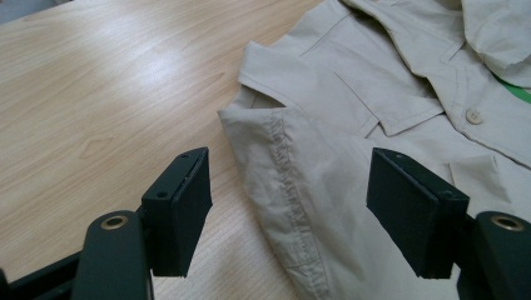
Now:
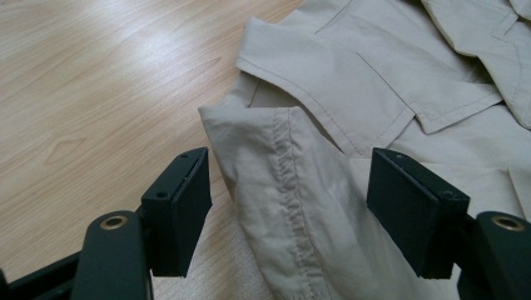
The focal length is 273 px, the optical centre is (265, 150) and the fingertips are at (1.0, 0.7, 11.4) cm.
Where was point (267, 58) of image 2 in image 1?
[263, 75]
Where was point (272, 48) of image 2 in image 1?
[268, 67]
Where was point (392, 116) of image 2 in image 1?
[361, 122]
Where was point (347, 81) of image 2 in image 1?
[326, 95]
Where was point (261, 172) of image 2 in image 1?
[264, 158]
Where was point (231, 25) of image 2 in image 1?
[231, 45]
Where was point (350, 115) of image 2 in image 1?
[328, 121]
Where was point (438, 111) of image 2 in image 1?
[397, 119]
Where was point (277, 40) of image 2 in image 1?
[272, 61]
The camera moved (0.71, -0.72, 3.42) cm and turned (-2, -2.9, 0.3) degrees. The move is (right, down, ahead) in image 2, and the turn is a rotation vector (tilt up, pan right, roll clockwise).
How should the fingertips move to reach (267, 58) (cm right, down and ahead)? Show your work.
Same point in image 1: (263, 75)
Lens distortion: small
With the camera's turn undone = (263, 75) rotated by (2, 2.9, -0.3) degrees = (276, 65)
Parallax in x = 276 - 267 = 9 px, too small to triangulate
Estimated depth ≈ 14.3 cm
Right of the camera = (x - centre x) · depth / focal length = (267 - 265) · 14.3 / 273 = 0.1 cm
Down from the camera = (y - centre y) · depth / focal length = (58 - 150) · 14.3 / 273 = -4.8 cm
From the fingertips = (right, down, depth) - fingertips = (0.1, -4.8, 14.3) - (1.0, 0.7, 11.4) = (-0.9, -5.5, 2.9) cm
Between the fingers? no
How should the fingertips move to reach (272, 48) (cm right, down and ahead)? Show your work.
Same point in image 1: (268, 67)
Lens distortion: small
With the camera's turn undone = (268, 67) rotated by (2, 2.9, -0.3) degrees = (281, 56)
Parallax in x = 281 - 272 = 9 px, too small to triangulate
Estimated depth ≈ 14.5 cm
Right of the camera = (x - centre x) · depth / focal length = (272 - 265) · 14.5 / 273 = 0.4 cm
Down from the camera = (y - centre y) · depth / focal length = (48 - 150) · 14.5 / 273 = -5.4 cm
From the fingertips = (right, down, depth) - fingertips = (0.4, -5.4, 14.5) - (1.0, 0.7, 11.4) = (-0.6, -6.1, 3.1) cm
Between the fingers? no
